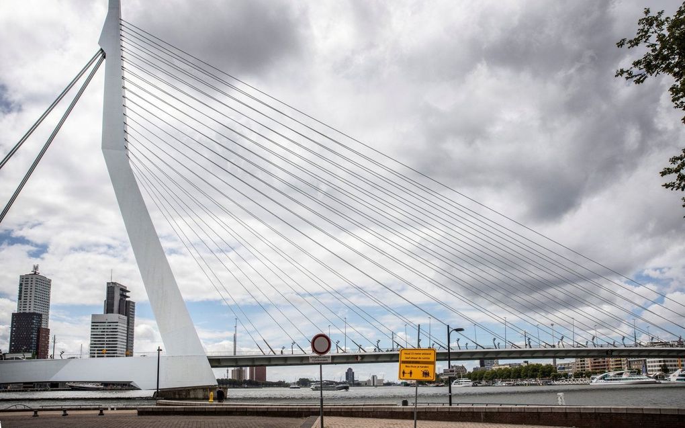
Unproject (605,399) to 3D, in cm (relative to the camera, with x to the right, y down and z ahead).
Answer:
(2303, 1624, 4978)

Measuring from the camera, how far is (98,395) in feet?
229

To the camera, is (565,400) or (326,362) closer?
(326,362)

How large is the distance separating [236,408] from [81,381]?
31251 millimetres

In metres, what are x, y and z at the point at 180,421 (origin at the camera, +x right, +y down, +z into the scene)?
(-5.62, 7.19, 19.69)

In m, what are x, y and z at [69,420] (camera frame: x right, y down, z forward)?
(-10.17, 7.71, 21.17)

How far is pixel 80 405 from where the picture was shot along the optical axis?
40.1 meters

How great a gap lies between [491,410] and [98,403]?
114 ft

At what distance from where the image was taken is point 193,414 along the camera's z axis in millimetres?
23406

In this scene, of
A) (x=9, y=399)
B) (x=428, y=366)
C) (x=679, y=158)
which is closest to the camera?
(x=428, y=366)

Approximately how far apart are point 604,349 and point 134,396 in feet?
185

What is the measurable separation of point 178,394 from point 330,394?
3962cm

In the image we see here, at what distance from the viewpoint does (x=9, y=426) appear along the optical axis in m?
18.6

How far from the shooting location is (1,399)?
59.2 metres

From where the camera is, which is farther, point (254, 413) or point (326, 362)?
point (254, 413)

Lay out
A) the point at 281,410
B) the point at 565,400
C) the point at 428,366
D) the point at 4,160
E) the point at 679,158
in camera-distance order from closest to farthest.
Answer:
the point at 428,366
the point at 679,158
the point at 4,160
the point at 281,410
the point at 565,400

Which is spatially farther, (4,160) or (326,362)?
(4,160)

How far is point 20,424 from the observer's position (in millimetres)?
19094

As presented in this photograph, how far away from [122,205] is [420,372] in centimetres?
2953

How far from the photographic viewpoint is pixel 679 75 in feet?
44.4

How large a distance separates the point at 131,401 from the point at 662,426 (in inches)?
1604

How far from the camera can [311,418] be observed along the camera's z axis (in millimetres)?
19109

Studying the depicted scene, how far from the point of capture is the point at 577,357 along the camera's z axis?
7369 centimetres
